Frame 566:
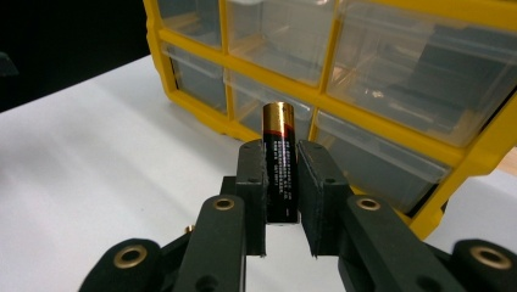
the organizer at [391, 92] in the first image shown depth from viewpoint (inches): 8.0
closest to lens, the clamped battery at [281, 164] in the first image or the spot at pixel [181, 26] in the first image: clamped battery at [281, 164] in the first image
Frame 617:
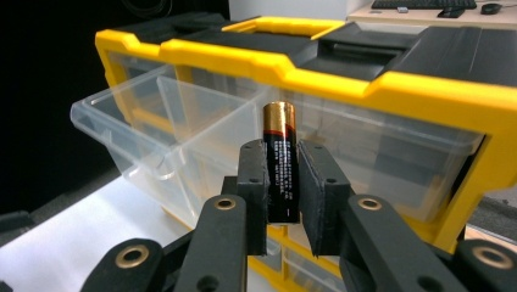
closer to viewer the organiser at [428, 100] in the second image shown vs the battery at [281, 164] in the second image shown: battery
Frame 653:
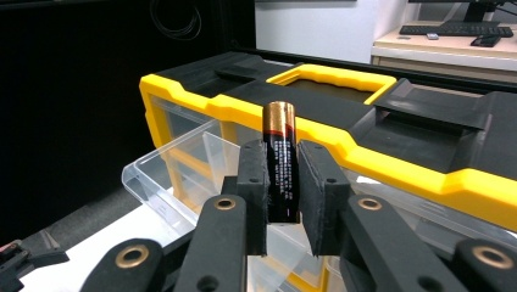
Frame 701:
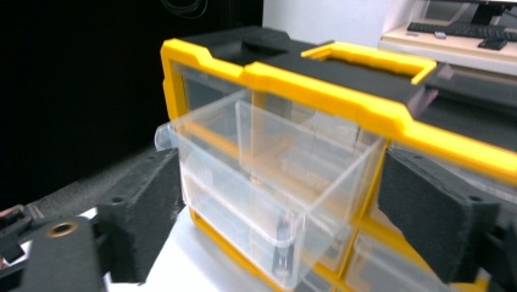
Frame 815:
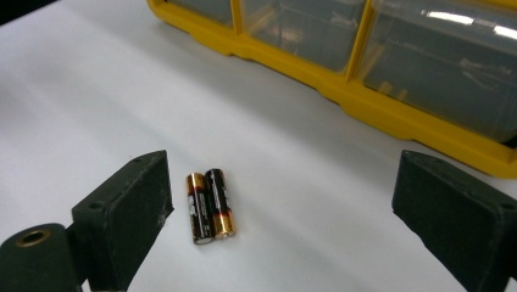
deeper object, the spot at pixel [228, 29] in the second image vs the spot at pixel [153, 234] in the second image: spot at pixel [153, 234] in the second image
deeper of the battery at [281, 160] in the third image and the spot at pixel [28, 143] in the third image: spot at pixel [28, 143] in the third image
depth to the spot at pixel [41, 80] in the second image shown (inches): 42.3
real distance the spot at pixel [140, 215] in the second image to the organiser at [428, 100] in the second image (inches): 19.2
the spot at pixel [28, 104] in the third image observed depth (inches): 40.0
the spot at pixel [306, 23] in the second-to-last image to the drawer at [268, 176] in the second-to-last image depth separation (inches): 43.7
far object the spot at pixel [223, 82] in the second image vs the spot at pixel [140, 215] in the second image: spot at pixel [140, 215] in the second image
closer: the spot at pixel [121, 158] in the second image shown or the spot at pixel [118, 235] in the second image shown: spot at pixel [121, 158] in the second image shown
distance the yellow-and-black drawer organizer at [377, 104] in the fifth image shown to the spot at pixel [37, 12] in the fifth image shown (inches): 18.1
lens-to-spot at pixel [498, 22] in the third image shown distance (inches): 51.7
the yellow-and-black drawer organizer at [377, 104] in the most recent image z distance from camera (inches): 8.1
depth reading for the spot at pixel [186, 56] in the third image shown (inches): 57.3
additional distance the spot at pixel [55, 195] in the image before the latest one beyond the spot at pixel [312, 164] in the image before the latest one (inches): 42.3
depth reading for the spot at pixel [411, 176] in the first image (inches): 9.1
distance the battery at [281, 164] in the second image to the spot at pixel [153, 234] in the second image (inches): 16.6
